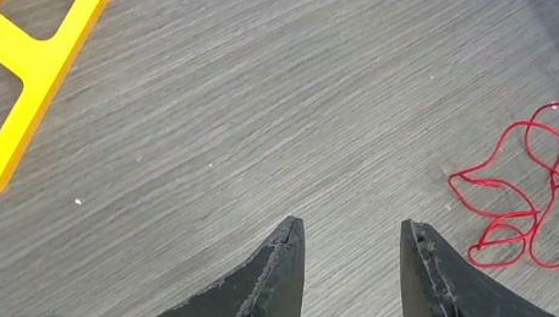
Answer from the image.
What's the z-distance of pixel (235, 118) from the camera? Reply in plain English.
About 31.0 cm.
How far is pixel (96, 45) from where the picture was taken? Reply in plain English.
Pixel (96, 45) sits about 30.4 cm away.
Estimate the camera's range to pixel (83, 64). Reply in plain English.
30.2 cm from the camera.
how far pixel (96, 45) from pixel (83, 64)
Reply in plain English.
Straight line: 1.2 cm.
